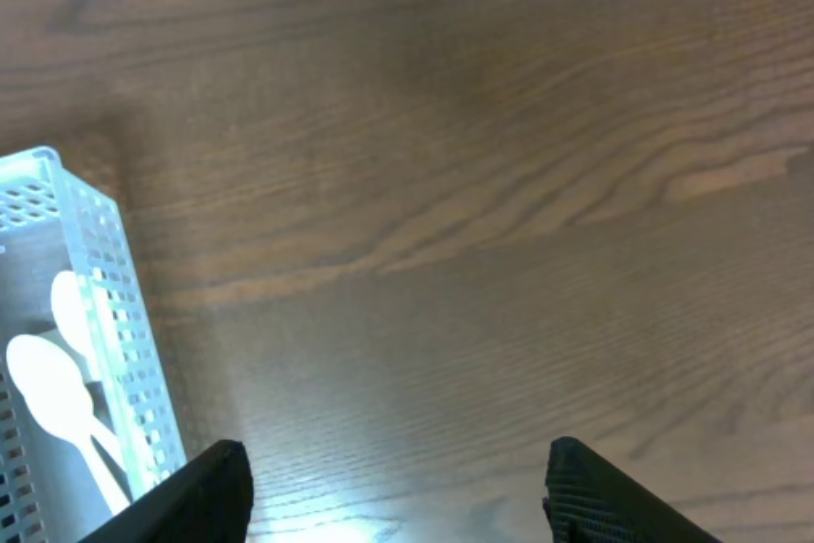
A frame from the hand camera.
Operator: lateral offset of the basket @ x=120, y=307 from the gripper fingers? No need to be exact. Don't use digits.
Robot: Seven inches left.
